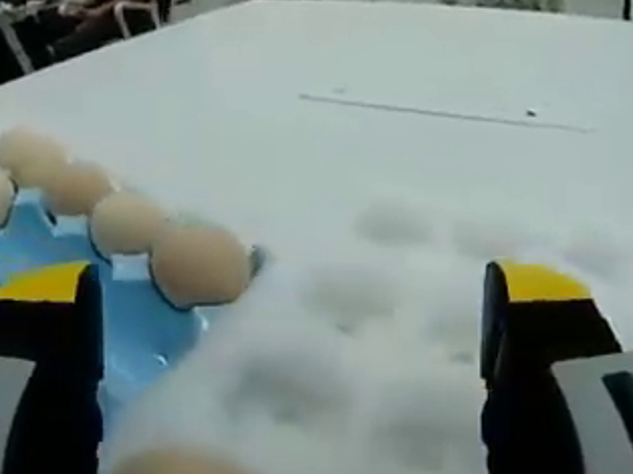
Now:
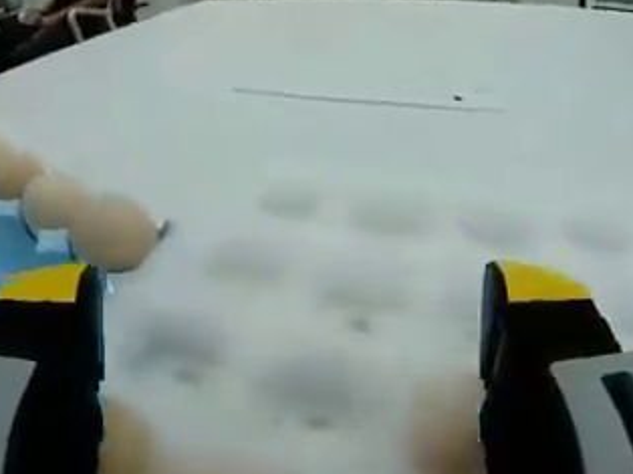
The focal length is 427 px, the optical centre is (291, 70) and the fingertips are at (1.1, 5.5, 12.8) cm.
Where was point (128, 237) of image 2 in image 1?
[218, 265]
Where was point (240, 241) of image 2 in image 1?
[310, 258]
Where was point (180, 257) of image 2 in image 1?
[266, 282]
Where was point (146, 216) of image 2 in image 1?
[235, 242]
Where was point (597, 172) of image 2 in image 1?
out of view
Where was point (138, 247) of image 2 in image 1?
[231, 276]
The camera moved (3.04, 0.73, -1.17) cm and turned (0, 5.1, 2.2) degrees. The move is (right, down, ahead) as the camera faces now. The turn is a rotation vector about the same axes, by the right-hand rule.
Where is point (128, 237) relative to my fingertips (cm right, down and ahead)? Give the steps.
Same point in image 1: (218, 265)
Lens distortion: too large to triangulate
Depth by eye ≈ 16.7 cm
Right of the camera ≈ -7.2 cm
Down from the camera ≈ 7.3 cm
From the fingertips = (right, down, depth) - fingertips = (-7.2, 7.3, 16.7) - (1.1, 5.5, 12.8) = (-8.3, 1.8, 3.9) cm
If I closed now, would that point be between the fingertips? no
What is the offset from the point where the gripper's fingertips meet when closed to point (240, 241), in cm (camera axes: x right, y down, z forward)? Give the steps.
Same point in image 1: (310, 258)
Lens distortion: too large to triangulate
Depth by eye ≈ 19.1 cm
Right of the camera ≈ -2.4 cm
Down from the camera ≈ 8.1 cm
From the fingertips = (right, down, depth) - fingertips = (-2.4, 8.1, 19.1) - (1.1, 5.5, 12.8) = (-3.5, 2.6, 6.3) cm
If I closed now, would that point be between the fingertips? no
